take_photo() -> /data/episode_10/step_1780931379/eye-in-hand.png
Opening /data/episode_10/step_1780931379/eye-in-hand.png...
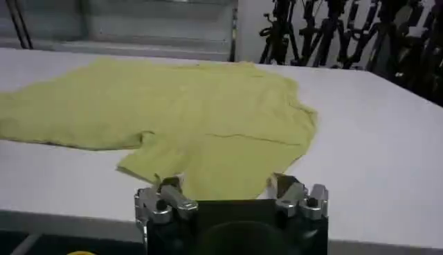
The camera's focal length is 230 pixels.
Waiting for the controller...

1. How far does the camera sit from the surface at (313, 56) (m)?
1.250
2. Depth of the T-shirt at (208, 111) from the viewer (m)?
0.369
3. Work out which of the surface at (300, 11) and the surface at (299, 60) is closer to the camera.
surface at (299, 60)
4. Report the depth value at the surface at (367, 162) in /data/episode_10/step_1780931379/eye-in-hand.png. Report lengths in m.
0.266
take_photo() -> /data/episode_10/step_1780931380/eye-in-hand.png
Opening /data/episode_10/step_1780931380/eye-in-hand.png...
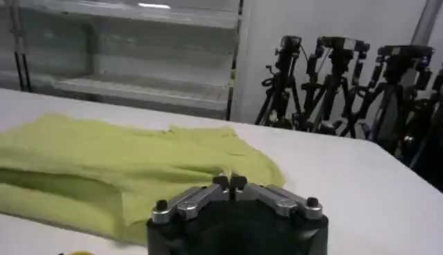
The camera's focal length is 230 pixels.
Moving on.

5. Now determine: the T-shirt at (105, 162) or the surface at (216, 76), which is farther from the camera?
surface at (216, 76)
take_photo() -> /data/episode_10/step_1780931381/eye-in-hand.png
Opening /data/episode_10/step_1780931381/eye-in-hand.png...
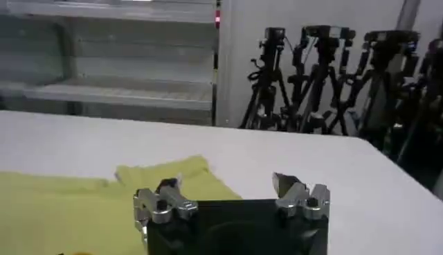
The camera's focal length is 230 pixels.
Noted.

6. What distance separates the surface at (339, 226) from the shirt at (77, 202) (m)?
0.347
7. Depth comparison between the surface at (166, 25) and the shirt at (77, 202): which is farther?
surface at (166, 25)
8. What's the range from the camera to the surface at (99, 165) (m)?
0.394
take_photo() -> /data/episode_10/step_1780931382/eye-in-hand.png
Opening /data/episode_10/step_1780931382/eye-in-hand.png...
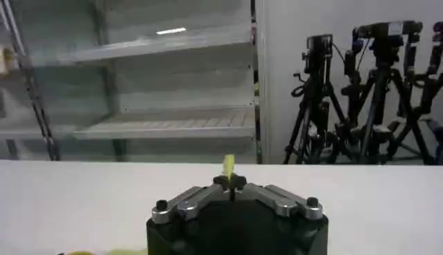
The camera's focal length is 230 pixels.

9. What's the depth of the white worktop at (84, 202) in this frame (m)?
0.404
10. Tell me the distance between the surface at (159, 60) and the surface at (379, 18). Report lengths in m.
1.211
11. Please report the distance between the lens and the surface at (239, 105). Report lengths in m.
1.296
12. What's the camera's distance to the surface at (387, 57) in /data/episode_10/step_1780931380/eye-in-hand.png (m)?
1.166
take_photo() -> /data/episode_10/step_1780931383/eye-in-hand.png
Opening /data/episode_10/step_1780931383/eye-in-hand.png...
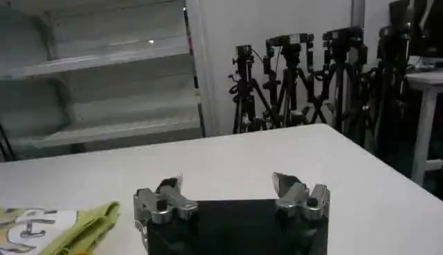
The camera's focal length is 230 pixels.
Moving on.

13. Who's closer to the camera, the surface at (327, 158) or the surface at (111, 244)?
surface at (111, 244)
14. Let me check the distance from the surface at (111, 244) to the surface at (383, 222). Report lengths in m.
0.384
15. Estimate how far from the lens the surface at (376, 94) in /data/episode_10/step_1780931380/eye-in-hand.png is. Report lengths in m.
1.181
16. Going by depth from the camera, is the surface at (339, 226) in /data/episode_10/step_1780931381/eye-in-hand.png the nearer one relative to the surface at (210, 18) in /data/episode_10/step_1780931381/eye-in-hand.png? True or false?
true
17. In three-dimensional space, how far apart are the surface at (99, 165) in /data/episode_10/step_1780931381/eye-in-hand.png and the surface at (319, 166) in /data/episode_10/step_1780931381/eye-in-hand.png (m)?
0.398
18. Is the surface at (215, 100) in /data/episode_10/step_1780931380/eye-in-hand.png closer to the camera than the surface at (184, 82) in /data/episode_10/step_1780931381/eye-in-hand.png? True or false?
true
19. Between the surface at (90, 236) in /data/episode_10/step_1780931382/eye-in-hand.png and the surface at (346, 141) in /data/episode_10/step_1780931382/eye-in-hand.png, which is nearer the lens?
surface at (90, 236) in /data/episode_10/step_1780931382/eye-in-hand.png
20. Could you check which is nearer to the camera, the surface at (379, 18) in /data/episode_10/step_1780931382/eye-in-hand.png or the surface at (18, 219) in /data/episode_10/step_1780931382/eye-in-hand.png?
surface at (18, 219) in /data/episode_10/step_1780931382/eye-in-hand.png
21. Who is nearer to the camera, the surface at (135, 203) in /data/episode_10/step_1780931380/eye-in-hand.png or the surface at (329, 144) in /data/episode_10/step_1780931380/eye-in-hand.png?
surface at (135, 203) in /data/episode_10/step_1780931380/eye-in-hand.png
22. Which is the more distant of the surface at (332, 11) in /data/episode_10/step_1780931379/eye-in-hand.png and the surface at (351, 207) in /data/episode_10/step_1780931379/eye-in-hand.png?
surface at (332, 11) in /data/episode_10/step_1780931379/eye-in-hand.png
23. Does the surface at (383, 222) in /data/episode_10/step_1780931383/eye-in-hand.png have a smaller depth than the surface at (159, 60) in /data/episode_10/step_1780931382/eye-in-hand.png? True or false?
true
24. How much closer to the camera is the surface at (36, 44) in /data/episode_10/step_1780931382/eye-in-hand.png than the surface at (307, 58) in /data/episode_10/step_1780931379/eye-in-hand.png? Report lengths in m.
0.230
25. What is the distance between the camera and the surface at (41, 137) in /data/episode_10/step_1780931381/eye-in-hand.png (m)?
0.481
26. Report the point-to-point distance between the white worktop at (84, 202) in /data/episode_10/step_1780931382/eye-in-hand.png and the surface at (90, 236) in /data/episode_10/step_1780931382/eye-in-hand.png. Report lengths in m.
0.107
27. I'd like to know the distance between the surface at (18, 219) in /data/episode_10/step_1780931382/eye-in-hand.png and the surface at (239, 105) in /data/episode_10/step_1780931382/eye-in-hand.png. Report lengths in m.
1.058
